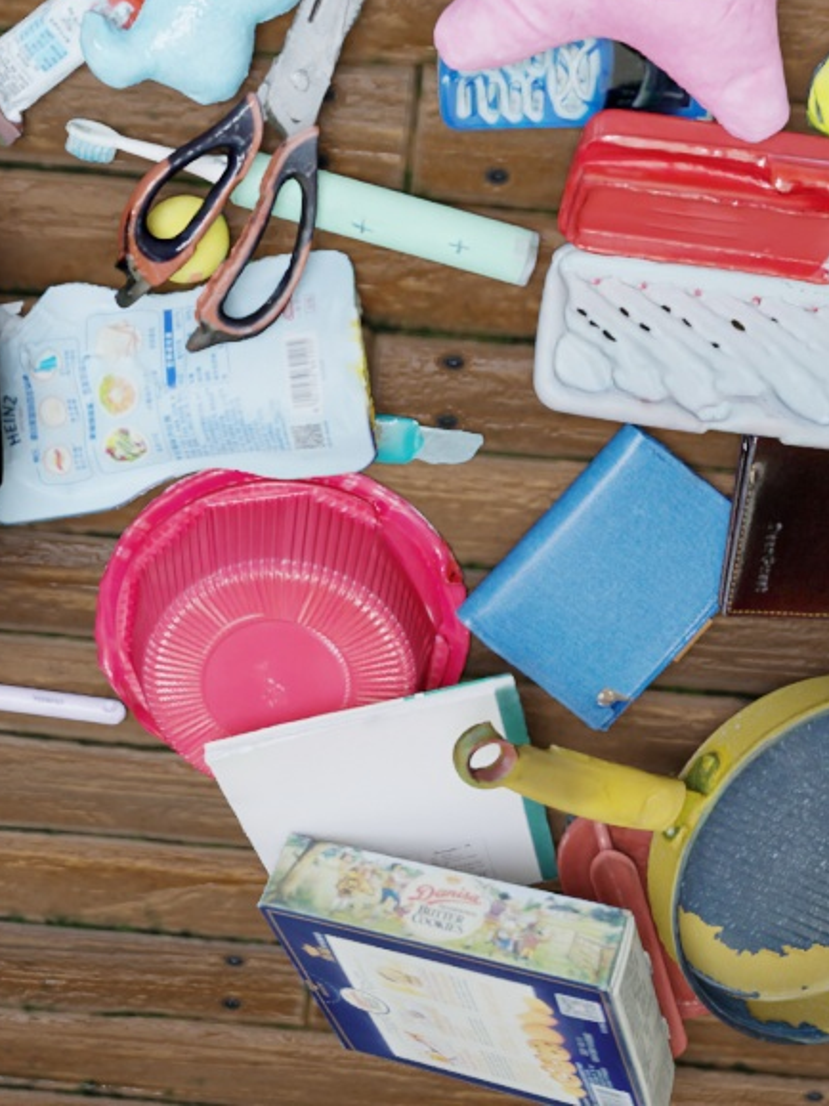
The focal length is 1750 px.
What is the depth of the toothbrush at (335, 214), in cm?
80.5
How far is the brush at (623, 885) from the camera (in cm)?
93.4
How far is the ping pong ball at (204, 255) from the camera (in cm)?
80.8
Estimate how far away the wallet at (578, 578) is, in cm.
86.9
